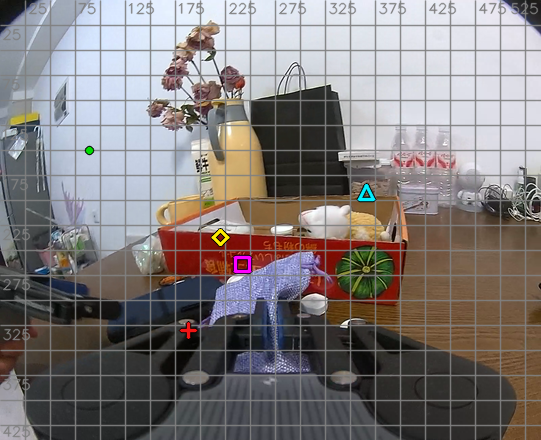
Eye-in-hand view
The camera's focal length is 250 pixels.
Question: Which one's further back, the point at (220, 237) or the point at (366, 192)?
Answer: The point at (366, 192).

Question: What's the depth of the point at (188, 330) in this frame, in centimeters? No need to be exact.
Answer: 8 centimetres.

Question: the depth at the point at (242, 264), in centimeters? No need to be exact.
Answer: 30 centimetres.

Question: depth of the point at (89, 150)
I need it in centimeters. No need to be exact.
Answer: 124 centimetres.

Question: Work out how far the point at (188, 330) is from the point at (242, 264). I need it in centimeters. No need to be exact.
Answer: 22 centimetres.

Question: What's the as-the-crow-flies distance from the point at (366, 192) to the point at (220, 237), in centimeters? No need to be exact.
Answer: 43 centimetres.

